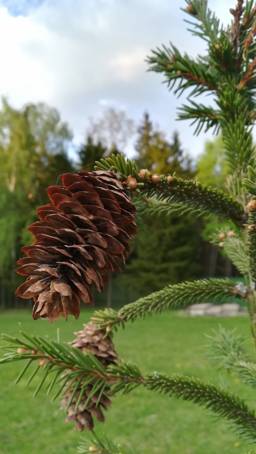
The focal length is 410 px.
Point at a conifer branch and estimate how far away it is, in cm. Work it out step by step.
Location: (169, 301)
Opposite edges: (92, 320), (246, 287)
Size in pixels = sqrt((246 - 92)^2 + (320 - 287)^2) = 157 px
Actual size ≈ 11.5 cm
Distance from the camera = focal length * actual size / size in pixels = 410 * 11.5 / 157 = 30.0 cm
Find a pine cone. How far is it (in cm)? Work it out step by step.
Location: (76, 244)
Opposite edges: (36, 318), (111, 173)
Size in pixels = sqrt((111 - 36)^2 + (318 - 173)^2) = 163 px
Actual size ≈ 8.3 cm
Distance from the camera = focal length * actual size / size in pixels = 410 * 8.3 / 163 = 20.9 cm
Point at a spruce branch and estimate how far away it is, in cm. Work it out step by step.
Location: (181, 191)
Opposite edges: (98, 163), (245, 216)
Size in pixels = sqrt((245 - 98)^2 + (216 - 163)^2) = 156 px
Actual size ≈ 10.2 cm
Distance from the camera = focal length * actual size / size in pixels = 410 * 10.2 / 156 = 26.8 cm
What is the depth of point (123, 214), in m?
0.223
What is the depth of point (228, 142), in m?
0.307
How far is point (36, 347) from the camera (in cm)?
24.2
